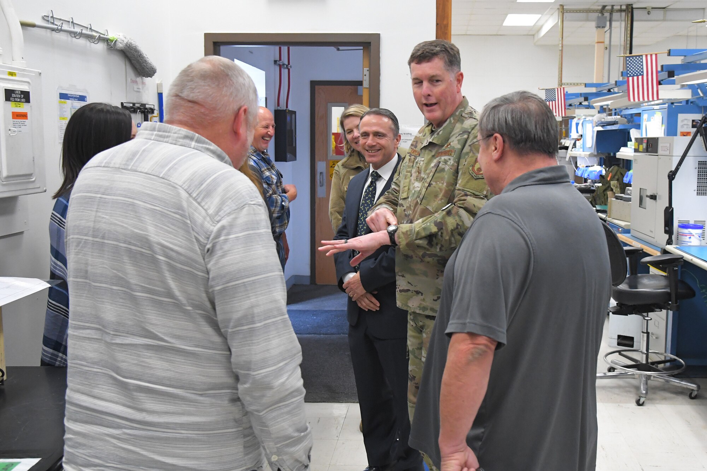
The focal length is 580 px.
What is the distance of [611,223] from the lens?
198 inches

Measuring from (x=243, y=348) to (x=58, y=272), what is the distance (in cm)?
102

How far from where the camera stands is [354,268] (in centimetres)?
247

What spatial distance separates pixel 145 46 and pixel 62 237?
2108mm

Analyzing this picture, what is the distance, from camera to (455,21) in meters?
10.5

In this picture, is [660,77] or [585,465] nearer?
[585,465]

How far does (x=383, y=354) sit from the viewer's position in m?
2.28

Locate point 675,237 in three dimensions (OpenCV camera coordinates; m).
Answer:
(2.08, 0.01, 3.73)

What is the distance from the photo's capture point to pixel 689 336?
3.81 metres

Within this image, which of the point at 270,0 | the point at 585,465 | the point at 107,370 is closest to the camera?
the point at 107,370

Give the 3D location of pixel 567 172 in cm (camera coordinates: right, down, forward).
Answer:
(49, -14, 133)

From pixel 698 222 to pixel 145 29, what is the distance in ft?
12.0

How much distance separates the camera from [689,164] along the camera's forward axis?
3.68 meters

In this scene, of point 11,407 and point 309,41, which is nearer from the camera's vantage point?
point 11,407

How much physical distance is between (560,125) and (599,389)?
5.96 meters

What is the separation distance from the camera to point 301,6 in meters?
3.69

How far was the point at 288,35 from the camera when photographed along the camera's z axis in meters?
3.72

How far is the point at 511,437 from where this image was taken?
1.27 metres

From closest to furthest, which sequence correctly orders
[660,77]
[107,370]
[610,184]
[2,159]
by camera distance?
[107,370] < [2,159] < [660,77] < [610,184]

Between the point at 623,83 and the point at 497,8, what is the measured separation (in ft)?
14.7

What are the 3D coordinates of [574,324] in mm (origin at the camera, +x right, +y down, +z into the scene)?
(480, 194, 1248)

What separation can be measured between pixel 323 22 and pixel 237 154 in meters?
2.76

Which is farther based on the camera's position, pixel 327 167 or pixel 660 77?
pixel 327 167
